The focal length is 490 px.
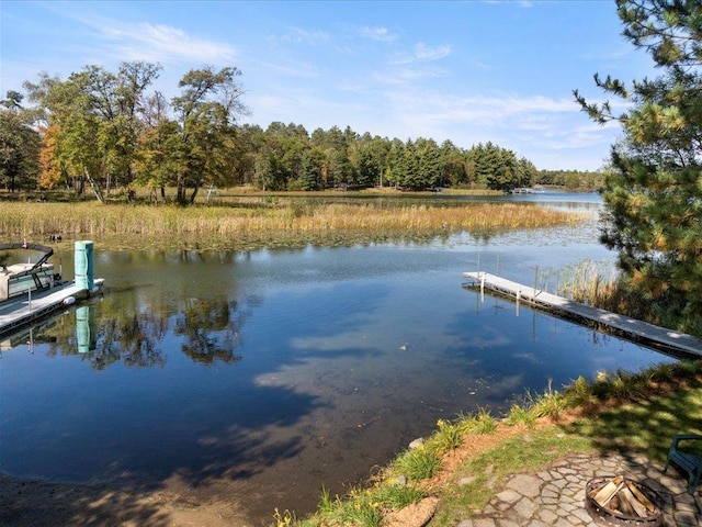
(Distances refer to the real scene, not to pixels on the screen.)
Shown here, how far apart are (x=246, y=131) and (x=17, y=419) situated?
36437 millimetres

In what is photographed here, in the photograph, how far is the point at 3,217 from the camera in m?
23.3

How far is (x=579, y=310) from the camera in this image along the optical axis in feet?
41.3

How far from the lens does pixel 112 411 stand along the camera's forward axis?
7176mm

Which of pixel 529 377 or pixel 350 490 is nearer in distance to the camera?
pixel 350 490

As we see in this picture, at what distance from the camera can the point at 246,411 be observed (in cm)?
723

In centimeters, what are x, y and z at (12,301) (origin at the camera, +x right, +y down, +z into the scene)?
(-840, 94, 1216)

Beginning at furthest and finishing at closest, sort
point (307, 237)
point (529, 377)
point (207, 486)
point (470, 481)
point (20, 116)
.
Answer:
point (20, 116) > point (307, 237) > point (529, 377) > point (207, 486) > point (470, 481)

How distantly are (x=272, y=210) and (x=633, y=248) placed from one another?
25912 mm

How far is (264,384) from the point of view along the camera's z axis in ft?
26.8

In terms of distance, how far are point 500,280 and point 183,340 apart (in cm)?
1022

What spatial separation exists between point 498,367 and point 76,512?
22.9ft

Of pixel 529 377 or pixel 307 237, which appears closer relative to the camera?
pixel 529 377

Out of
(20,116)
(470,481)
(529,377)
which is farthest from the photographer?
(20,116)

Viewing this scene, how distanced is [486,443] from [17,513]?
476 centimetres

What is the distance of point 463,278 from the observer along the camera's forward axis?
17562 millimetres

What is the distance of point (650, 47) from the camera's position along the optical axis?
6.83 meters

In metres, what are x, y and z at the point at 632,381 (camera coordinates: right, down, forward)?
(3.79, 1.59, 6.60)

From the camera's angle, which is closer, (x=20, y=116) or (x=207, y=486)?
(x=207, y=486)

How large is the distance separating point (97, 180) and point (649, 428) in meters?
41.9

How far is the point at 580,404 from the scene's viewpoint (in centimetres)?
603

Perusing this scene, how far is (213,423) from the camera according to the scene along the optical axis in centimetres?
685

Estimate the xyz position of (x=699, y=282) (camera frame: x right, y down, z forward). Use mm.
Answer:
(4055, 224, 5707)
